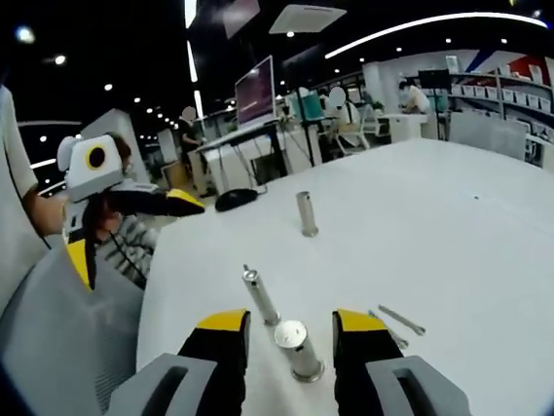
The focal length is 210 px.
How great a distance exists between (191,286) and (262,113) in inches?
25.15

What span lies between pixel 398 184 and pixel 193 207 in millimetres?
400

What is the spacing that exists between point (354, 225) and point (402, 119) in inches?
132.00

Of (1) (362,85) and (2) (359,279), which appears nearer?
(2) (359,279)

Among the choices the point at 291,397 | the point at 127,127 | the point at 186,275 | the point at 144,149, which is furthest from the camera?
the point at 144,149

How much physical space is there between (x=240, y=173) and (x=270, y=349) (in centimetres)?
196.0

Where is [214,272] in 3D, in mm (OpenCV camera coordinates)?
(-91, 91, 278)

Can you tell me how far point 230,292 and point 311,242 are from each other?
0.434 ft

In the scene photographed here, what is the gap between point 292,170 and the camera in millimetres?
2156

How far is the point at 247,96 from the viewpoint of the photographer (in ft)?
2.546

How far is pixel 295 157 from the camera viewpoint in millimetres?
2103

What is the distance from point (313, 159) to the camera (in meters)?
2.201

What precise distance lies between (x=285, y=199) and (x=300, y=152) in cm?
173.1

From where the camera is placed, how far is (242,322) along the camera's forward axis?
9.0cm

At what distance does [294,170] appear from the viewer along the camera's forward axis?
2154 millimetres

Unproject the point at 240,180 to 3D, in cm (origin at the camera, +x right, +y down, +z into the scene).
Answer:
(-37.2, -27.6, 204.6)

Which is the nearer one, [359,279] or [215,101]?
[359,279]

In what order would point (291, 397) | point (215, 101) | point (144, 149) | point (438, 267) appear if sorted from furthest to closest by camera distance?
1. point (215, 101)
2. point (144, 149)
3. point (438, 267)
4. point (291, 397)

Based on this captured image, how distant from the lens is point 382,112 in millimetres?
3460

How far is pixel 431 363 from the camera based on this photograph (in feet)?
0.288

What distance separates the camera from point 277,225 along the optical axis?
35.9 centimetres

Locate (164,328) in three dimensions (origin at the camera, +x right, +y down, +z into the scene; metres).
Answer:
(-0.138, 0.142, 0.190)

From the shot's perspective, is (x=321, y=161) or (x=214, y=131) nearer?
(x=321, y=161)
